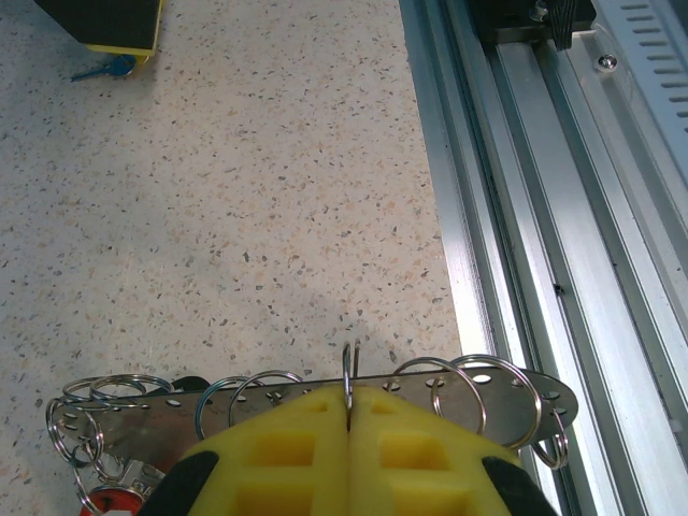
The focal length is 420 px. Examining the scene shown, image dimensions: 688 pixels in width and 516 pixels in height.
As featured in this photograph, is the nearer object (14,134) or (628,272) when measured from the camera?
(628,272)

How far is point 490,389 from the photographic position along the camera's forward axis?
4.56 inches

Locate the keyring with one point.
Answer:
(152, 413)

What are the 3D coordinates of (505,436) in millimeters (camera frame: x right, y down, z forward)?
(46, 51, 117)

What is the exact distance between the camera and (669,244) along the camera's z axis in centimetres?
19.8

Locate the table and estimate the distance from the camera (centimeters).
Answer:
(270, 215), 21.7 centimeters

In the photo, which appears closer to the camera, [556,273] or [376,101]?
[556,273]

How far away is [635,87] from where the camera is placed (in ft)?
0.777

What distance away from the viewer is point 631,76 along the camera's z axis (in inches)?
9.46

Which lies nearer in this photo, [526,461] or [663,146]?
[526,461]

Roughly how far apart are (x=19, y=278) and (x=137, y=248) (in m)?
0.060

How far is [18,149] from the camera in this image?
0.244m

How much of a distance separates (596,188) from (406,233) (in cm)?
10.2

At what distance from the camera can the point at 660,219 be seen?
20.3 cm

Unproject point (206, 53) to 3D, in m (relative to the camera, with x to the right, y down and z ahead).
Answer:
(-0.089, -0.132, 0.269)

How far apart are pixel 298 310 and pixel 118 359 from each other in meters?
0.085

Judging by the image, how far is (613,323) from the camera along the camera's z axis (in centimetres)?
18.5

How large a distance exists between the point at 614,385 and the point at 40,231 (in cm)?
28.7

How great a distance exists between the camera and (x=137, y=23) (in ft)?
0.675
